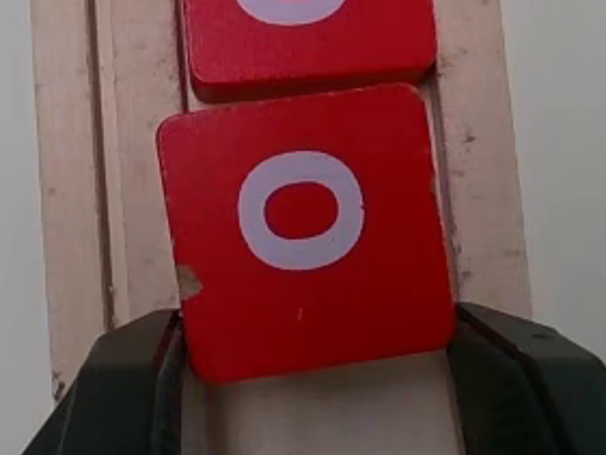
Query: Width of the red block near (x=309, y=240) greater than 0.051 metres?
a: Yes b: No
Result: b
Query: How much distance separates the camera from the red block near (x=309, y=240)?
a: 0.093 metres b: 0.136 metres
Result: a
